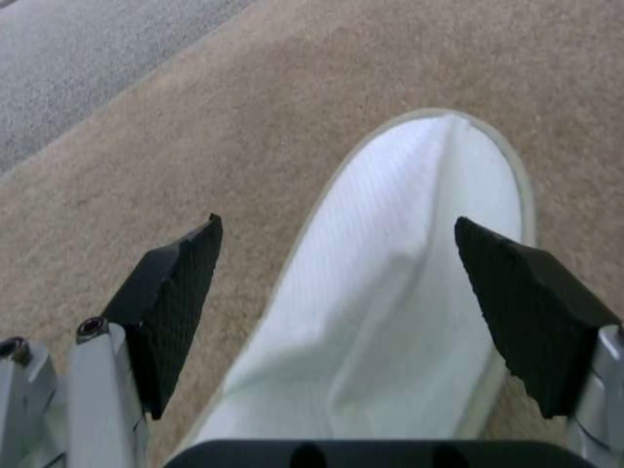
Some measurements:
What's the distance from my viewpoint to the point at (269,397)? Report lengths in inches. 5.2 inches.
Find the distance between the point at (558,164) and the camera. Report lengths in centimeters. 17.6 centimeters.
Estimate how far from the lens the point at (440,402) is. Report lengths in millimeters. 119 millimeters.
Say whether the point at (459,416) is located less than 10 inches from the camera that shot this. Yes.
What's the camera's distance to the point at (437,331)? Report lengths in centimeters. 12.8 centimeters.
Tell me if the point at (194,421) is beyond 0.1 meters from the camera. Yes.
